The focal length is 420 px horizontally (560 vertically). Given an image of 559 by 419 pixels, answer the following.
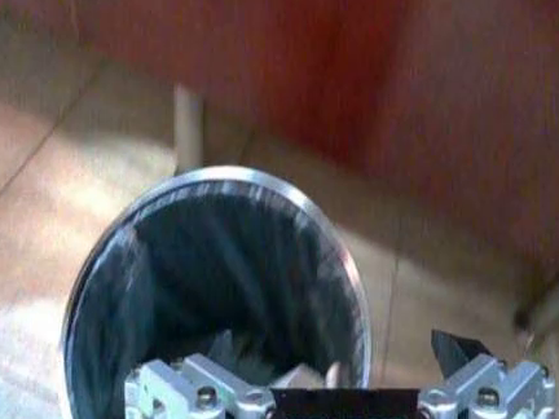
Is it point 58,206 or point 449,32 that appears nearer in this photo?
point 449,32

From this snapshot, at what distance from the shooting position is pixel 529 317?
621 mm

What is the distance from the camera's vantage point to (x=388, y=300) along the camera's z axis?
625 millimetres

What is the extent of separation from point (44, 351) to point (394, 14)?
48.0cm

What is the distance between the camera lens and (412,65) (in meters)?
0.398

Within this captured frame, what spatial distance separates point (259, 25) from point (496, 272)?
1.648 feet

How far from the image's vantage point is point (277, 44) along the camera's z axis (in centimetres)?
43.4

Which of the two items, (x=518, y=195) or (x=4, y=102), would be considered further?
(x=4, y=102)

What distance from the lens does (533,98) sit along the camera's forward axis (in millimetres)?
375

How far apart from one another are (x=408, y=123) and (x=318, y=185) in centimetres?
27.8

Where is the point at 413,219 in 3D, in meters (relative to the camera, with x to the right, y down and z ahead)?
(0.226, 0.012, 0.698)

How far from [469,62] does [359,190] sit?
341 mm

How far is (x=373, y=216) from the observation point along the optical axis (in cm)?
68.8

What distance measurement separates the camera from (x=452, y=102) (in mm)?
406

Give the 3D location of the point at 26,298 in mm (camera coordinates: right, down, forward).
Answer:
(-311, 82, 542)

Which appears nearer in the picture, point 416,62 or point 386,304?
point 416,62

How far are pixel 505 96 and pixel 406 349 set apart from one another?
31.2cm

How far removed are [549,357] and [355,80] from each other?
0.481m

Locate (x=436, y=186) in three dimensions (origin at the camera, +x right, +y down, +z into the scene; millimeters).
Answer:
(178, -19, 466)

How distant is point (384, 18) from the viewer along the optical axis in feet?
1.254

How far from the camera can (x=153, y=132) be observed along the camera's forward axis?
688mm
